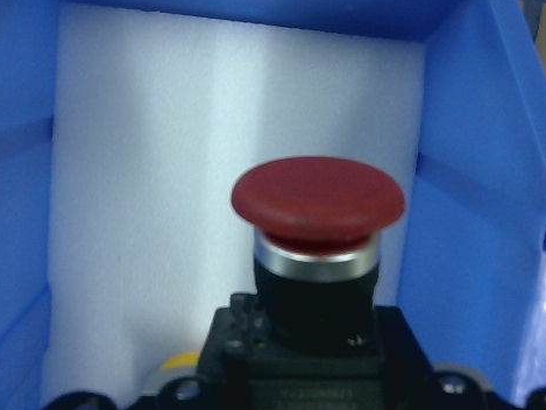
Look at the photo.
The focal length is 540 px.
If the image were mirrored left-to-right, which side would the white foam be on relative to the red-capped button near (323, 205), left or right?
right
From the camera's view, the space between the white foam and the red-capped button near (323, 205) lies on which side of the white foam, left or right?
right
If y counts upward from the bottom of the image, does max(y of the white foam, y of the red-capped button near (323, 205)) equal the y of the white foam?
yes
